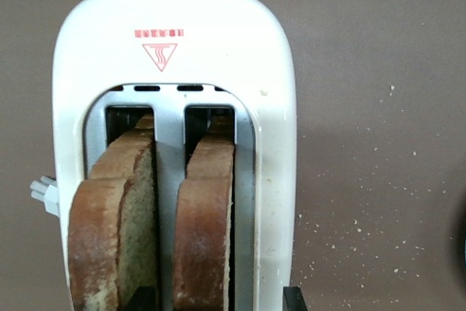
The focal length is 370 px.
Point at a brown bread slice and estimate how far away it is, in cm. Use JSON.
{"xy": [202, 250], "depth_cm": 13.1}
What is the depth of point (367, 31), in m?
0.323
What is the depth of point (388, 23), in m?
0.321
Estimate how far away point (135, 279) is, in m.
0.156
